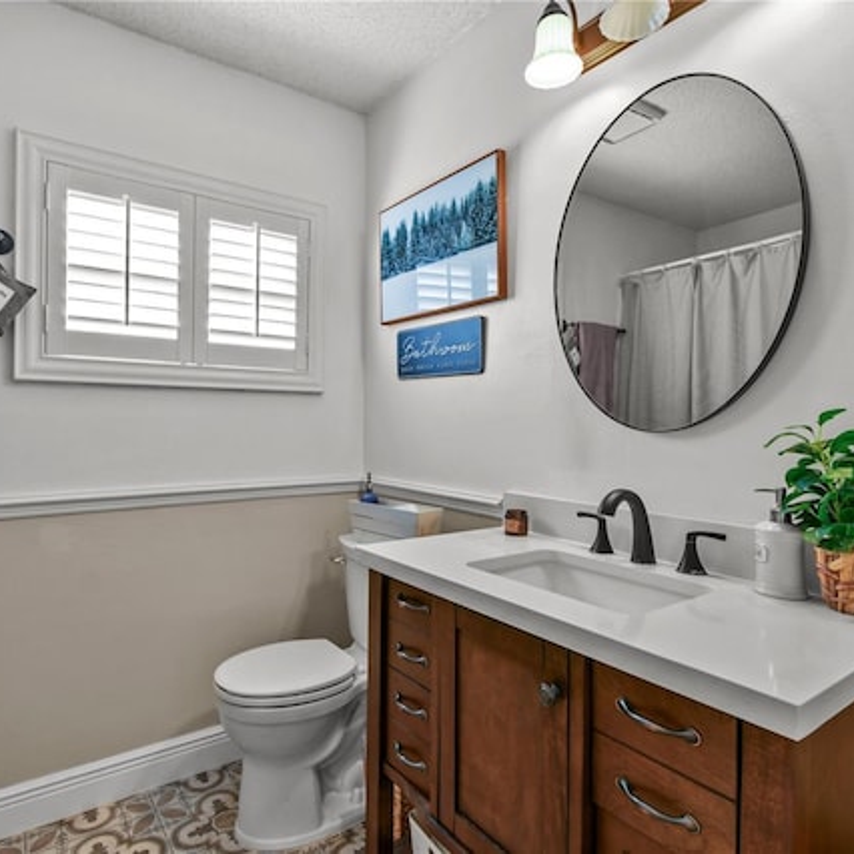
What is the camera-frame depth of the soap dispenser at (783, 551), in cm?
113.2
